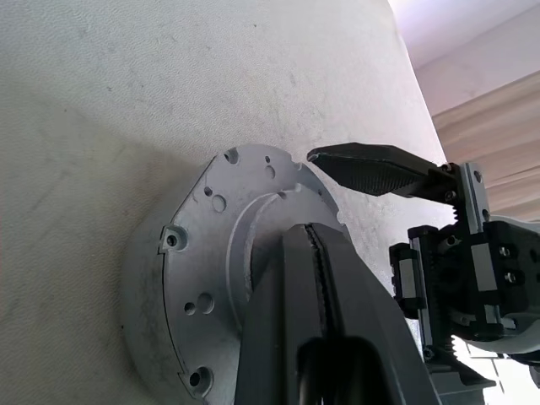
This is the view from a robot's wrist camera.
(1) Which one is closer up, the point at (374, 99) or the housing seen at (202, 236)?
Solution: It's the housing seen at (202, 236).
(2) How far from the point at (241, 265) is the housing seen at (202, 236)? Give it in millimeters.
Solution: My estimate is 14 mm.
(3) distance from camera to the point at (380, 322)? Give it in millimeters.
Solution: Approximately 61 mm.
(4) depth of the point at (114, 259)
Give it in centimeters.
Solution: 10.3 cm from the camera.
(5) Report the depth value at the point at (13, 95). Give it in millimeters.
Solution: 95 mm from the camera.
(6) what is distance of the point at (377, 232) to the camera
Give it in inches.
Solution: 10.5 in.
